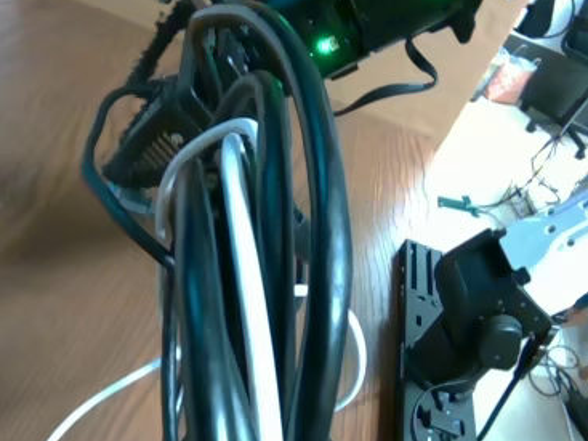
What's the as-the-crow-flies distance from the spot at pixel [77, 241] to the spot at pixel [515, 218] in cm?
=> 264.7
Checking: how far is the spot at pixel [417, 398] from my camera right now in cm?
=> 46.7
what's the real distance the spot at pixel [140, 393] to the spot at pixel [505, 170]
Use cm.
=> 310.9
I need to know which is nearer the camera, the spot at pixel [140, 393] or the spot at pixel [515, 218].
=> spot at pixel [140, 393]
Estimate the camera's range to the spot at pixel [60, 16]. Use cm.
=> 84.5
